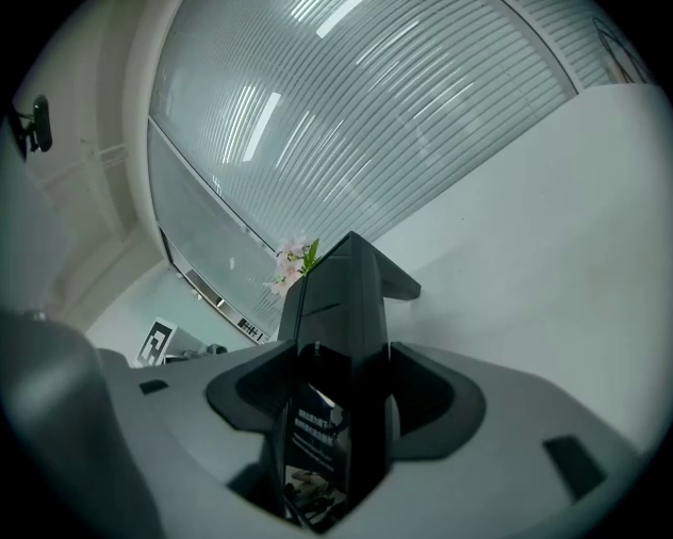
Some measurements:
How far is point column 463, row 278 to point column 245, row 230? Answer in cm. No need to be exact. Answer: 74 cm.
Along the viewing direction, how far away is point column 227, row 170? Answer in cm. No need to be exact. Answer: 49 cm.
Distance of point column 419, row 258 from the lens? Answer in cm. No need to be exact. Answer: 21 cm.
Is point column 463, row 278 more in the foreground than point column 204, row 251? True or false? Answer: True.
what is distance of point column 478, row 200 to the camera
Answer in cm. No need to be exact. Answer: 17 cm.
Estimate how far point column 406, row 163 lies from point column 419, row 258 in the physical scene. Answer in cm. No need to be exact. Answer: 26 cm.
